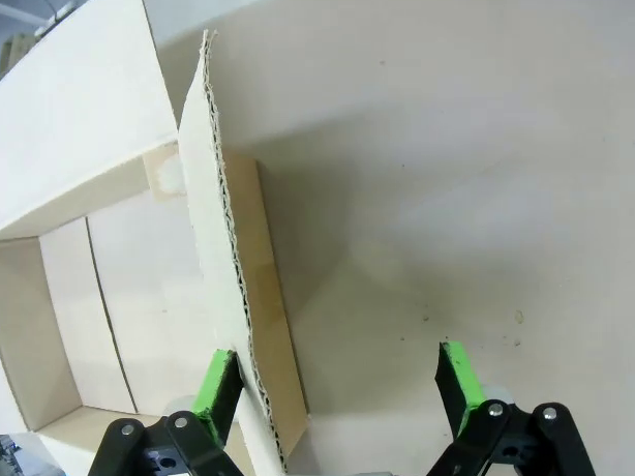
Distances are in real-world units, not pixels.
[INFO] dist the spot at (579, 246) to the spot at (46, 393): 60.4 cm
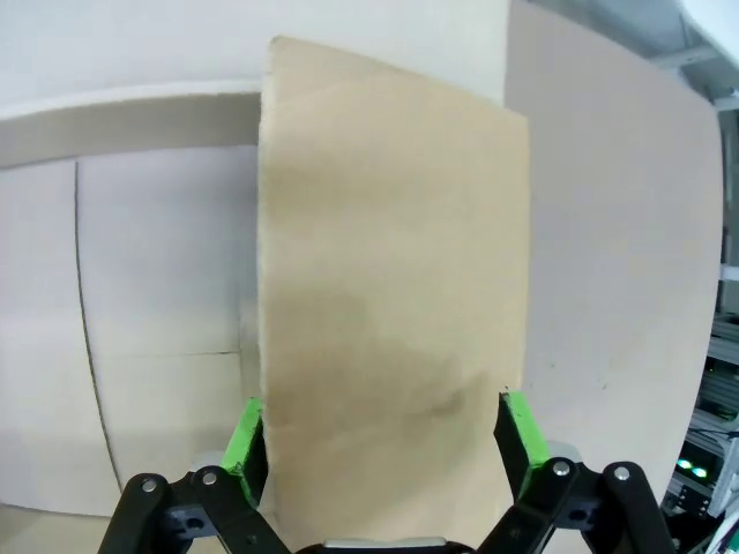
[INFO] dist the spot at (117, 498) to the spot at (129, 262): 16.5 cm
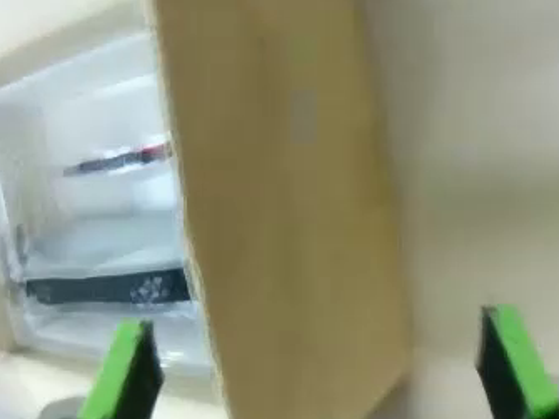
[INFO] dist the spot at (19, 30) to the spot at (406, 271): 29.8 cm
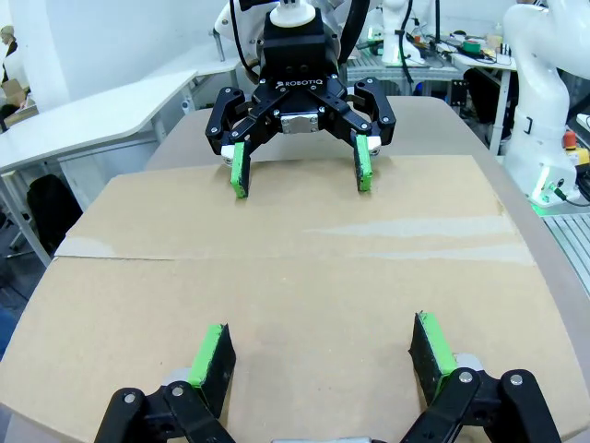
[INFO] dist the spot at (147, 303) to the spot at (377, 57): 176.1 cm
